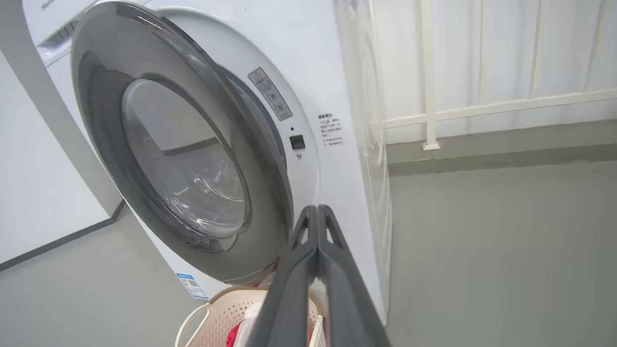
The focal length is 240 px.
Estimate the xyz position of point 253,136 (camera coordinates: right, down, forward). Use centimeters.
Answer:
(-6.5, -4.3, 28.7)

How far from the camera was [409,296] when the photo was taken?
0.609m

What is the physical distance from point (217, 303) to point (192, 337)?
0.301 ft

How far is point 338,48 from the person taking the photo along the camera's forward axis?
312 mm

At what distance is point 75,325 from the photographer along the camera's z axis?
805mm

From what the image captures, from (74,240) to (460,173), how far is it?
238.2 centimetres

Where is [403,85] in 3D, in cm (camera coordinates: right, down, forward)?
(46.2, -42.7, 120.7)

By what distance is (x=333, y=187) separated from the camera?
40.1 centimetres

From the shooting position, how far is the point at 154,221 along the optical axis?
54.5 cm

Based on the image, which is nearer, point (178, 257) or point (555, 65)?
point (178, 257)

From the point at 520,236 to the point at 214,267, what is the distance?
869 millimetres

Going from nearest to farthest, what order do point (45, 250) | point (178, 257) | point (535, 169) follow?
point (178, 257) < point (535, 169) < point (45, 250)

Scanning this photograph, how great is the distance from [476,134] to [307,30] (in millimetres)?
1287

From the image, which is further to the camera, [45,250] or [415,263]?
[45,250]

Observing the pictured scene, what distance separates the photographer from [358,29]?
0.422 meters

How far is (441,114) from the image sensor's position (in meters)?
1.163

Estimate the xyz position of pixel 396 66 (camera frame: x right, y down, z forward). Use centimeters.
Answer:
(41.5, -50.8, 117.9)

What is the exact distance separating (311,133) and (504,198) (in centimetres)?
87.7

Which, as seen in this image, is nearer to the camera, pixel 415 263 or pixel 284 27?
pixel 284 27

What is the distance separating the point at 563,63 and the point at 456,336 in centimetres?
121.0

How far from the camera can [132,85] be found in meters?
0.402

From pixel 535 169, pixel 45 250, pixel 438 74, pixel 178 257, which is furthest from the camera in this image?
pixel 45 250

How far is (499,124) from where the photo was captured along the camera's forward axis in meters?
1.213
